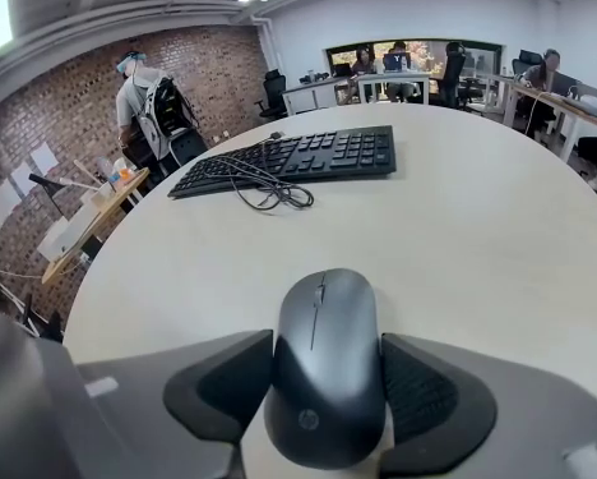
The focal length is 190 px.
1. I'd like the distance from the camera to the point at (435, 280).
Around 11.2 centimetres
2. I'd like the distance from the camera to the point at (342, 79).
Around 234.9 centimetres
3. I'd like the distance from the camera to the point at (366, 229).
Around 16.4 centimetres
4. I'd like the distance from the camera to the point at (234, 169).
Around 31.4 centimetres
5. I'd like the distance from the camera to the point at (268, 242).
Around 19.5 centimetres
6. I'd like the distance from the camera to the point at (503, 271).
Around 9.3 centimetres
